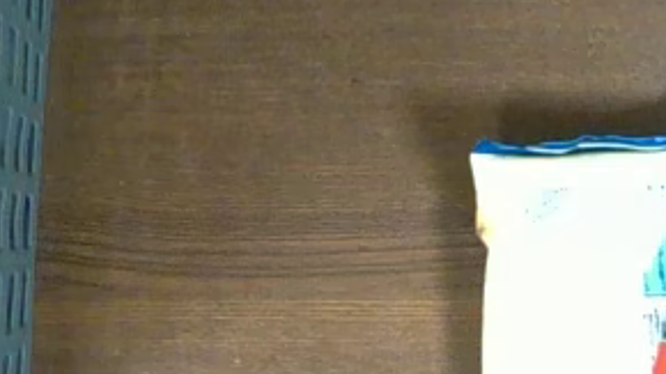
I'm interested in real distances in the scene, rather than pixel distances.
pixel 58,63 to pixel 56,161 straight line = 0.06 metres
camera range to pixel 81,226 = 0.42 metres
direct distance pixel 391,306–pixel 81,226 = 0.18 metres
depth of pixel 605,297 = 0.39 metres
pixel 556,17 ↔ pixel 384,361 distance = 0.22 metres
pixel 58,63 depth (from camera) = 0.43 metres
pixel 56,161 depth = 0.42 metres
